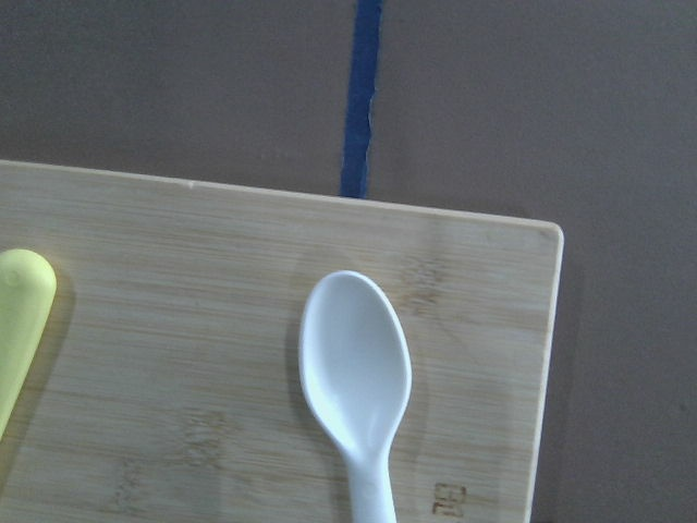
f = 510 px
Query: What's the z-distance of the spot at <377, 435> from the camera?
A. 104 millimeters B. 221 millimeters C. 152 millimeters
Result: C. 152 millimeters
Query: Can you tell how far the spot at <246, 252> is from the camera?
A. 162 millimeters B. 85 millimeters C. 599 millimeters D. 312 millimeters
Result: A. 162 millimeters
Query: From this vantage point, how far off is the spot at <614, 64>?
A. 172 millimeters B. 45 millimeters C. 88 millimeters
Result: A. 172 millimeters
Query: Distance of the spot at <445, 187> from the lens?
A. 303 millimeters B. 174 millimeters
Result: B. 174 millimeters
